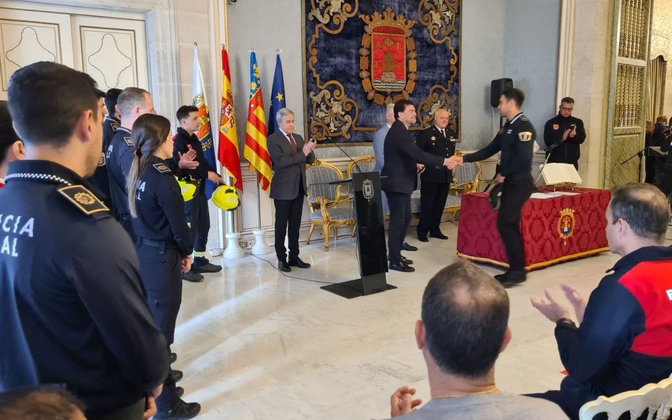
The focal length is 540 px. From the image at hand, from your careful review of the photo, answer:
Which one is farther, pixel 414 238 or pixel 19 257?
pixel 414 238

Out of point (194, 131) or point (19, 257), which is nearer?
point (19, 257)

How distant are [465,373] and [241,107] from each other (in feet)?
17.9

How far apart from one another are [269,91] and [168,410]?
14.4 feet

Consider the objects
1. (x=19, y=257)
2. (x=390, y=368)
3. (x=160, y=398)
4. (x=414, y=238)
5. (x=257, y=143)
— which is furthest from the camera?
(x=414, y=238)

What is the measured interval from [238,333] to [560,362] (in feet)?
6.95

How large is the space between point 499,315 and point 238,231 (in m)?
5.26

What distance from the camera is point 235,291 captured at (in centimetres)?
477

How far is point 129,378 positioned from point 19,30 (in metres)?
4.69

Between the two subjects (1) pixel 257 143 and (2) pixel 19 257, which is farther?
(1) pixel 257 143

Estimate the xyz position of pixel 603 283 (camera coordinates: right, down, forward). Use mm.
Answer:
(839, 232, 1697)

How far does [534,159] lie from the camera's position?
8320 mm

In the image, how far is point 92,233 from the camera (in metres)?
1.19

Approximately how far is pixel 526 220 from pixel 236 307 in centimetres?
278

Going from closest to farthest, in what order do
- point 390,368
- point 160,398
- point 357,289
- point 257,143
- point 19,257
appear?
1. point 19,257
2. point 160,398
3. point 390,368
4. point 357,289
5. point 257,143

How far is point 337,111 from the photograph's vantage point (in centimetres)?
697

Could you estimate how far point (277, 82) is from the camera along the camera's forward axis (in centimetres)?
613

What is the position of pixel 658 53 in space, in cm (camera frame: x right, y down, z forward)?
(618, -301, 1036)

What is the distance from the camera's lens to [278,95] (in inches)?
241

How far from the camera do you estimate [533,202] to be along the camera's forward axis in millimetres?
5132

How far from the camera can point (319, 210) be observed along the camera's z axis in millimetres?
6649

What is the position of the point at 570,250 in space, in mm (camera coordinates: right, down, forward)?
(2437, 423, 5611)

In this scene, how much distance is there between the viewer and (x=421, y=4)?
757 cm
